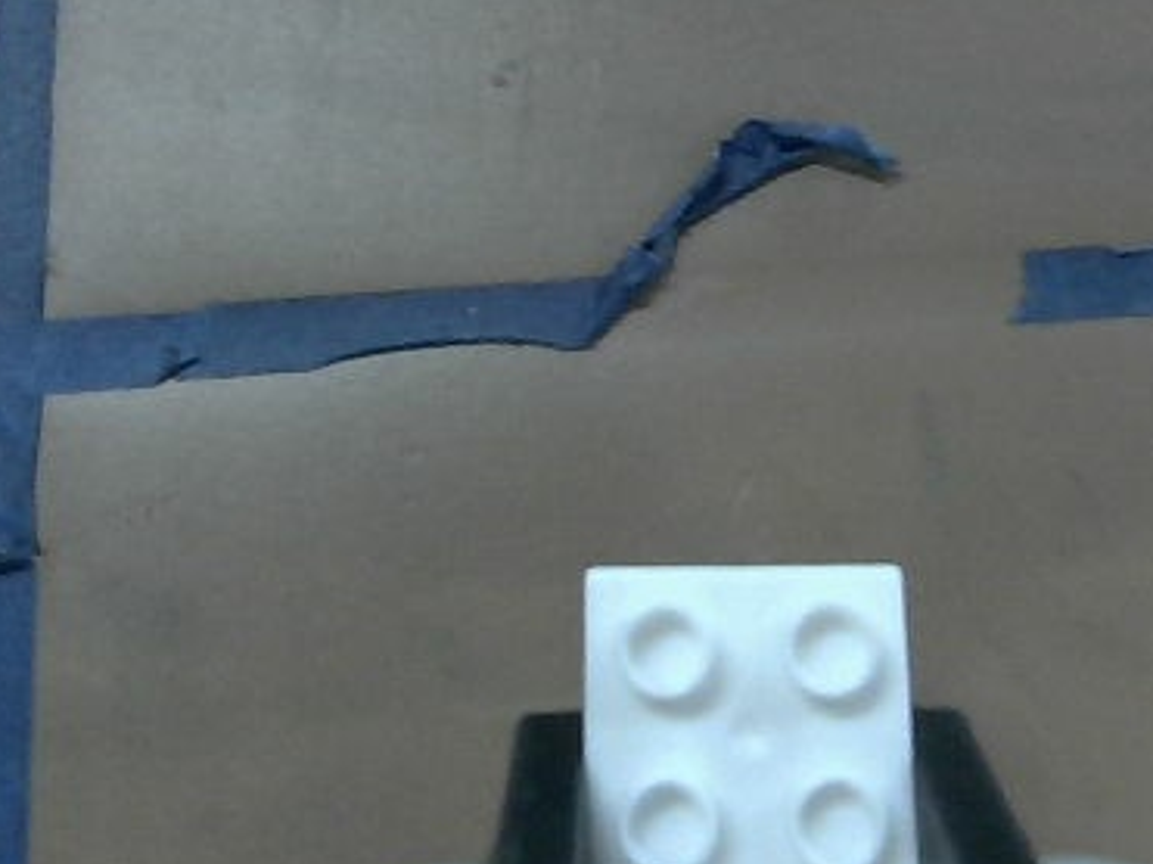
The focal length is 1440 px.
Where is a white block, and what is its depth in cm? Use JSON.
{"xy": [747, 688], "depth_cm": 13.8}
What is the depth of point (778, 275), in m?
0.195
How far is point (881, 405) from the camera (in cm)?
19.0
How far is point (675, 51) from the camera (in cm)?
20.3
